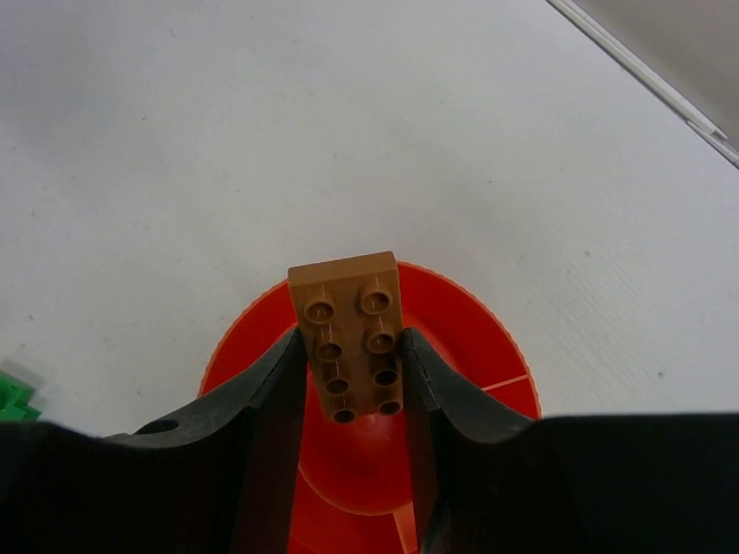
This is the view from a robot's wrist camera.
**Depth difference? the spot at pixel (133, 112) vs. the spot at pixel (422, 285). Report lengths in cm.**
12.0 cm.

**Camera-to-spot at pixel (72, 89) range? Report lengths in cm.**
34.5 cm.

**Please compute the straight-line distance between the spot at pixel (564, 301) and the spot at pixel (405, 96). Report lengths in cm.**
19.4 cm.

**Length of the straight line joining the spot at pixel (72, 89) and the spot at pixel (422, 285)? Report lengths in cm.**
31.9 cm.

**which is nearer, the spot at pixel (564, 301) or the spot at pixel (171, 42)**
The spot at pixel (564, 301).

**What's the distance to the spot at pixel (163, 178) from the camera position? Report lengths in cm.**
32.6 cm.

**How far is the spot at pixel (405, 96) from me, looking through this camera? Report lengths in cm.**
35.4 cm.

